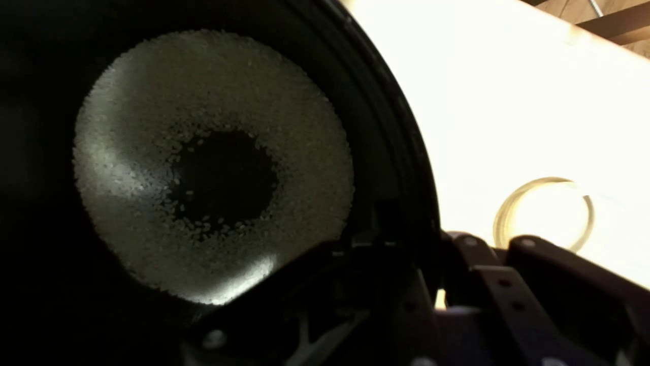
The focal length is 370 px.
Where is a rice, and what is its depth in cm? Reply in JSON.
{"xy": [195, 78], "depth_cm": 19.3}
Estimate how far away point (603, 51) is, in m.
0.462
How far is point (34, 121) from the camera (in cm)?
18.2
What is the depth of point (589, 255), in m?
0.555
